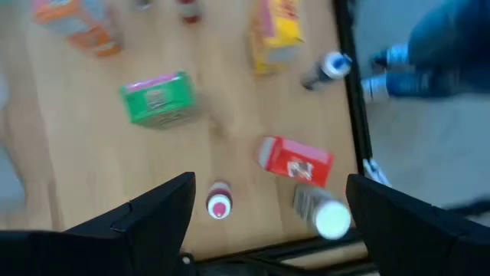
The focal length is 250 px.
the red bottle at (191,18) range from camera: 37.1 cm
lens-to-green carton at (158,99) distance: 25.9 cm
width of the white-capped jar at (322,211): 4.7 cm
